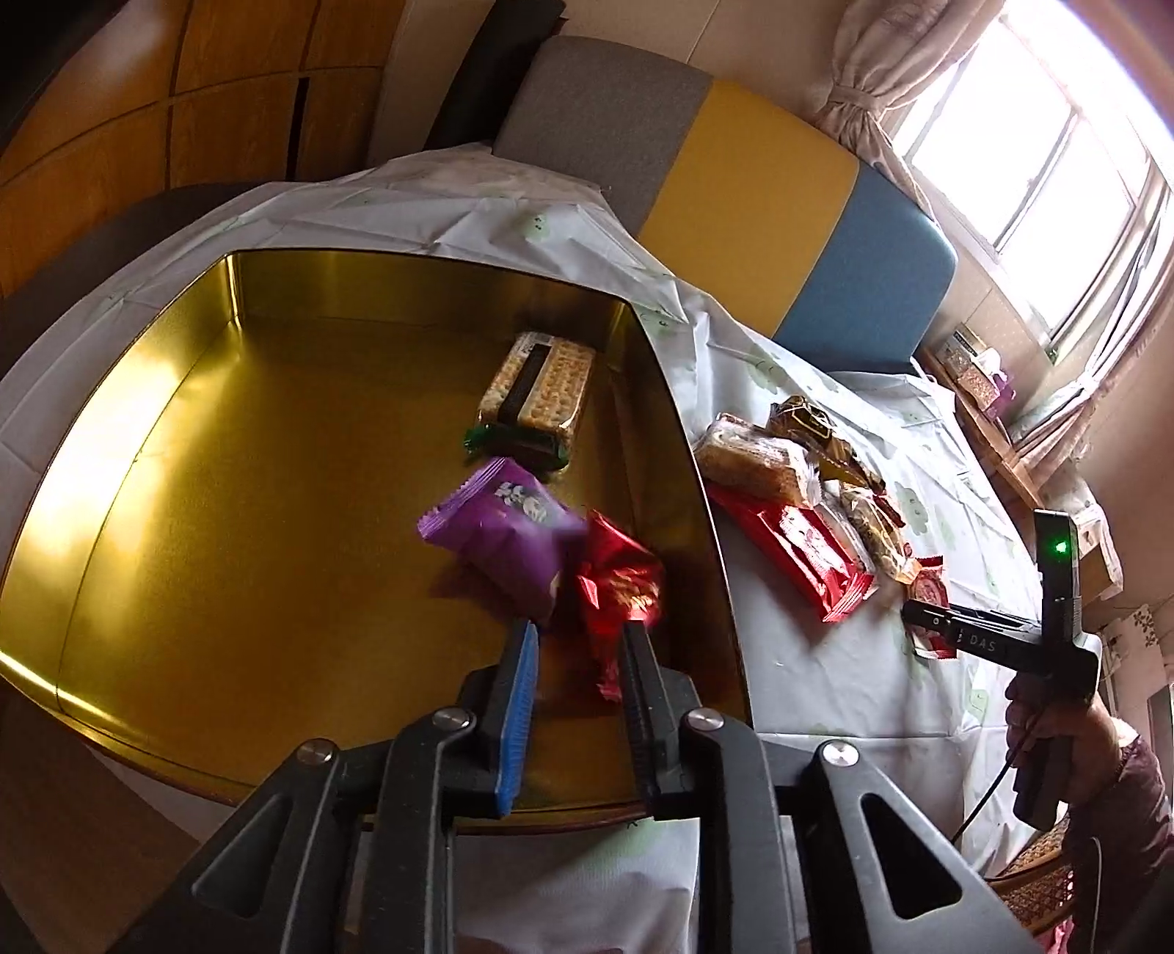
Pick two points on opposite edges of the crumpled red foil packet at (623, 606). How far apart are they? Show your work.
Physical size ≈ 3.0 cm
Edges: (581, 604), (661, 608)
Apparent size = sqrt((661 - 581)^2 + (608 - 604)^2) = 80 px
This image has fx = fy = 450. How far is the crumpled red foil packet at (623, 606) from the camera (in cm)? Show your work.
Depth = focal length * physical size / apparent size = 450 * 3.0 / 80 = 16.9 cm
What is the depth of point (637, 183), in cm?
75.1
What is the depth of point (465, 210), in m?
0.39
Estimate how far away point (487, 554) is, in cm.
16.0
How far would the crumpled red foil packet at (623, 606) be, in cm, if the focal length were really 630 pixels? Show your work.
Depth = focal length * physical size / apparent size = 630 * 3.0 / 80 = 23.6 cm
